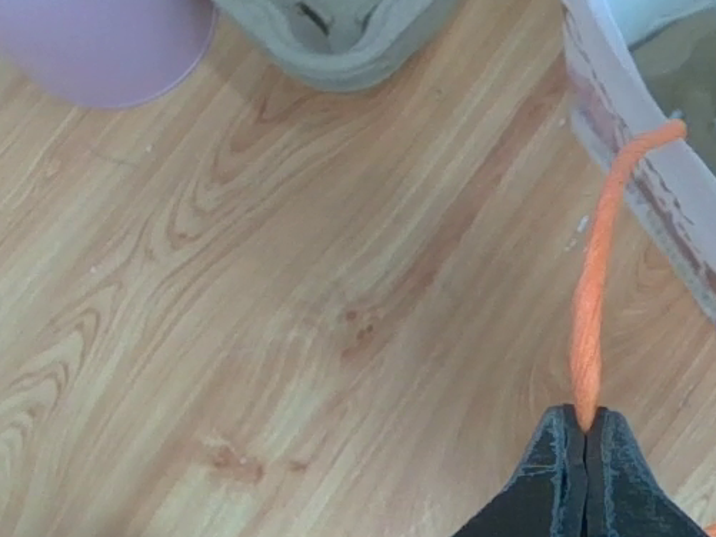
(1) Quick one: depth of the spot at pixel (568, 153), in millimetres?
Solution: The camera is 475 mm from the spot at pixel (568, 153).
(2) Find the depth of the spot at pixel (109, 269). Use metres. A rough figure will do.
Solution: It's about 0.50 m away.
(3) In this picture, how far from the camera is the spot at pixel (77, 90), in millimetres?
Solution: Its depth is about 495 mm.
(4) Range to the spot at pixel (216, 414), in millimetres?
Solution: 484 mm, roughly.
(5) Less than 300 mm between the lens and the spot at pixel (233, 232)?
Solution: no
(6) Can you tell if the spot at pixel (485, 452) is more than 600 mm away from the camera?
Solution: no
